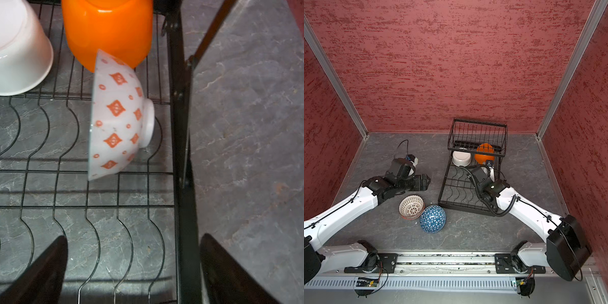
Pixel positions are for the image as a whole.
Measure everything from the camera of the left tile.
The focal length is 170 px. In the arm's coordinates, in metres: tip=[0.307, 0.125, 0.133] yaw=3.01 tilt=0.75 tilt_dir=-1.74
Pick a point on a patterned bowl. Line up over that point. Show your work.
Patterned bowl: pixel (117, 118)
Going straight down, the gripper lands at: (126, 220)
Error right in the image: about -0.008 m
Error up in the image: about 0.077 m
Image right, in the arm's axes = (cos(yaw), sin(yaw)) = (cos(3.01), sin(3.01)) = (-0.991, 0.131)
Image up, in the arm's axes = (-sin(yaw), cos(yaw)) = (-0.131, -0.991)
Move = error right * image right + error up * image up = -0.008 * (-0.991, 0.131) + 0.077 * (-0.131, -0.991) = (-0.002, -0.077) m
Goal = tip + move = (0.307, 0.125) + (-0.002, -0.077) = (0.305, 0.048) m
Distance to move = sqrt((-0.002)^2 + (-0.077)^2) = 0.077 m
Lined up to begin with (within 0.02 m)? 0.077 >= 0.02, so no
